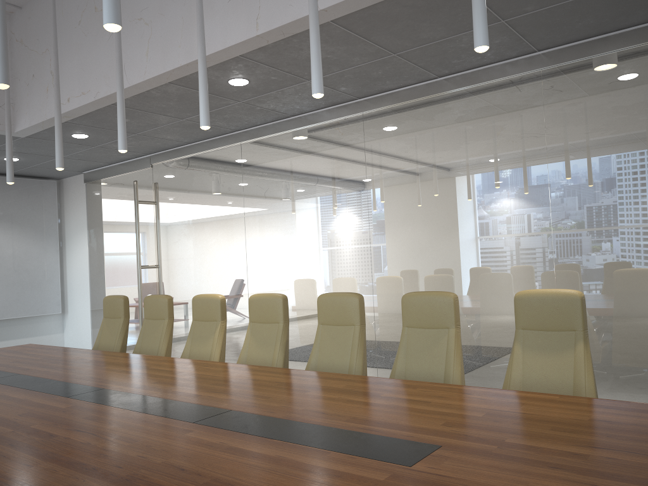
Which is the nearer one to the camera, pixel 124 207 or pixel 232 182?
pixel 232 182

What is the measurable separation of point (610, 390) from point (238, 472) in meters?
4.01

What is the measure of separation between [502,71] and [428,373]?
10.3ft

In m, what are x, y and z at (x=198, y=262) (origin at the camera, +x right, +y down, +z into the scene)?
(-1.84, 0.28, 8.22)

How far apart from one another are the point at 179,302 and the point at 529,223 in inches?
210

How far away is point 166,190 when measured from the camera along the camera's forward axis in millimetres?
8681

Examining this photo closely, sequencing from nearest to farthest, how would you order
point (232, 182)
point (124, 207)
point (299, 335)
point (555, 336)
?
point (555, 336), point (299, 335), point (232, 182), point (124, 207)

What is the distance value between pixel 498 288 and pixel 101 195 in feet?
23.5

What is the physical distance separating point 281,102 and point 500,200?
2685 millimetres

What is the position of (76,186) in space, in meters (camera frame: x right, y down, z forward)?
(-4.55, -1.03, 10.33)

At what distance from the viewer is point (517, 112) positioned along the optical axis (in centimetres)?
538

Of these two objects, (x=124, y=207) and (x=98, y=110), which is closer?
(x=98, y=110)

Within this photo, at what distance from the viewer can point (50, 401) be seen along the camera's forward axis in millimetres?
3425

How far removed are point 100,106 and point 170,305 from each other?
2.33 m

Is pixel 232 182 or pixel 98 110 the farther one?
pixel 232 182

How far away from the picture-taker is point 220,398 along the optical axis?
129 inches

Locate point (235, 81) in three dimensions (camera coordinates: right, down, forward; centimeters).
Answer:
(-88, -159, 554)

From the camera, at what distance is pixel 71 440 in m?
2.59

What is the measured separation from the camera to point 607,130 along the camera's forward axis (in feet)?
16.1

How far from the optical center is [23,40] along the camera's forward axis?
690 centimetres

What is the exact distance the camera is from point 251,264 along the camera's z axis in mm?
7561

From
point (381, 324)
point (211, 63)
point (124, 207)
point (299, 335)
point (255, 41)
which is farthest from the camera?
point (124, 207)

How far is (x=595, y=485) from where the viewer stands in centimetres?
180
